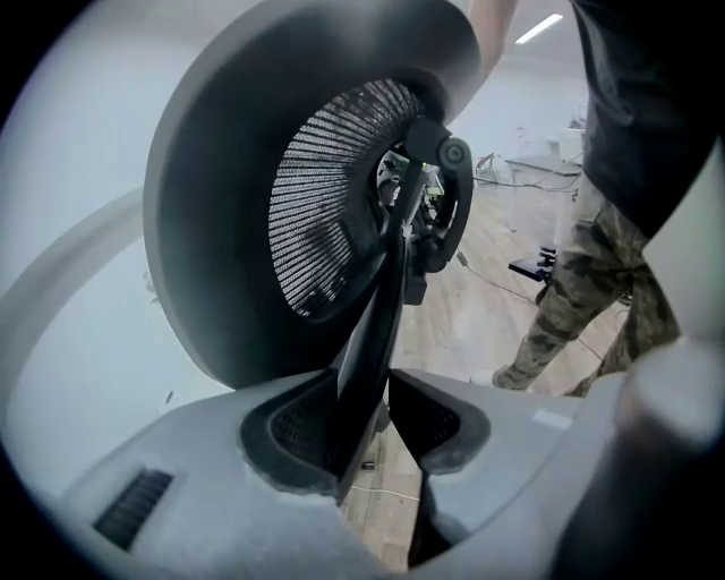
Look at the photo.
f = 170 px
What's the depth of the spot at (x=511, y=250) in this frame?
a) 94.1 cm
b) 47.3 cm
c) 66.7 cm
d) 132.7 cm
d

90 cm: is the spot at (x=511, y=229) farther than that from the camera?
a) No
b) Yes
b

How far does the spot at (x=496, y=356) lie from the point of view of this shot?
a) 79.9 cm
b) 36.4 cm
a

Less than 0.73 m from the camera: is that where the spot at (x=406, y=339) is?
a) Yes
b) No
b

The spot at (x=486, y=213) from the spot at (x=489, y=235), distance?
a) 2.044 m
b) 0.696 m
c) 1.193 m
b

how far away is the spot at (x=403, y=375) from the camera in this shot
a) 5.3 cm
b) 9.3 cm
b

